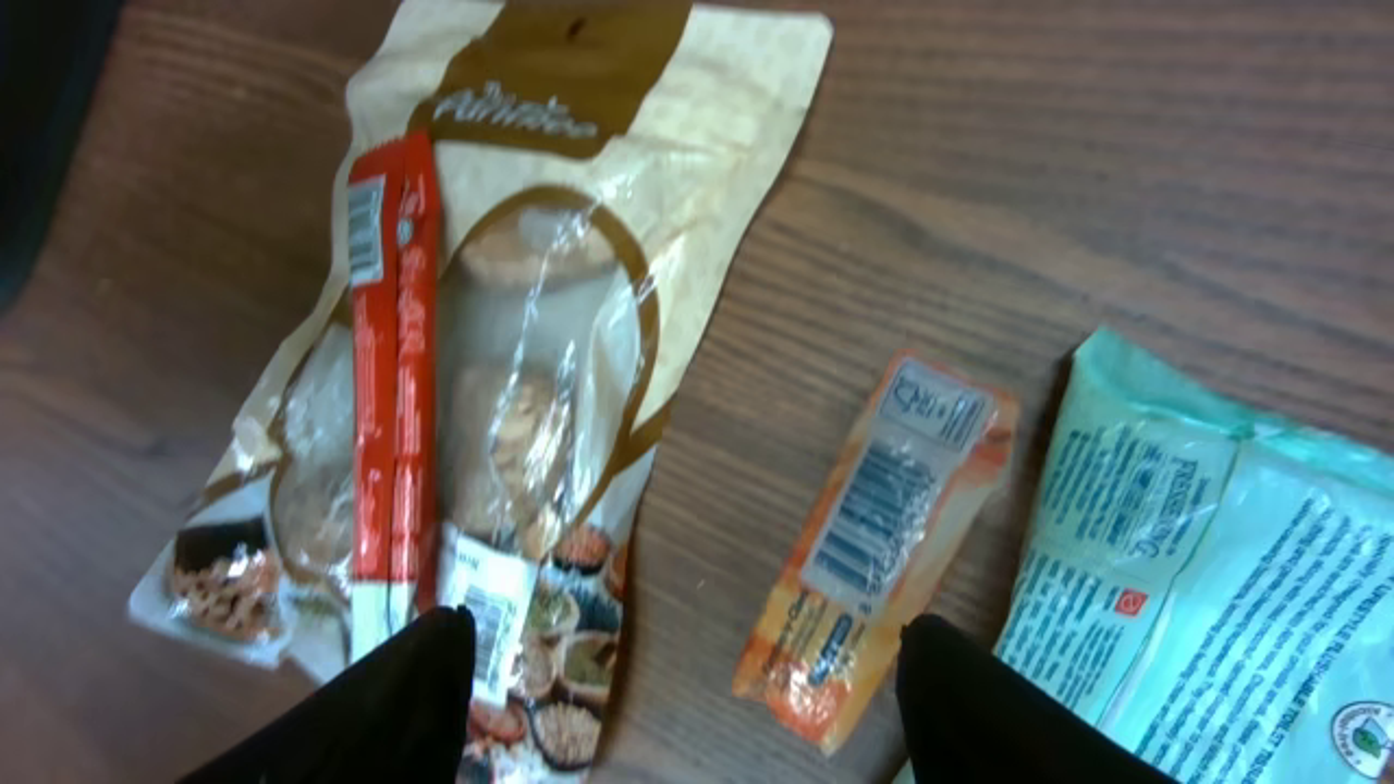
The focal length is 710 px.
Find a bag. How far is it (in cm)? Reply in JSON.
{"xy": [606, 116], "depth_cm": 19.7}
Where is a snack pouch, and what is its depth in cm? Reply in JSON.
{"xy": [926, 454], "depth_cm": 17.6}
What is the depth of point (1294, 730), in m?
0.126
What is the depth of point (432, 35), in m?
0.236
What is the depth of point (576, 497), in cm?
18.9
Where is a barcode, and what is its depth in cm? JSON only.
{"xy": [364, 192], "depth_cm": 20.7}
